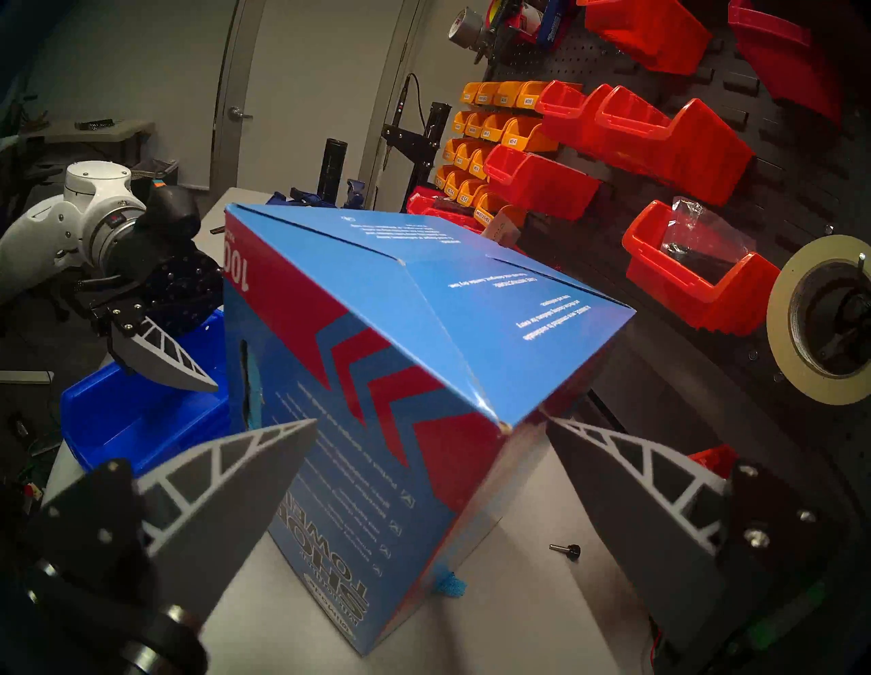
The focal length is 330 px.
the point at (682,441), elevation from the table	0.121 metres.
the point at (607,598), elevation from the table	0.000 metres.
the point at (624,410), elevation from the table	0.089 metres.
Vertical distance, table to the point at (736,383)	0.202 metres.
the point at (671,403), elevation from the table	0.141 metres.
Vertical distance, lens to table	0.300 metres.
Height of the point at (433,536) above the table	0.187 metres.
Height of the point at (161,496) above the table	0.228 metres.
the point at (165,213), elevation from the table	0.201 metres.
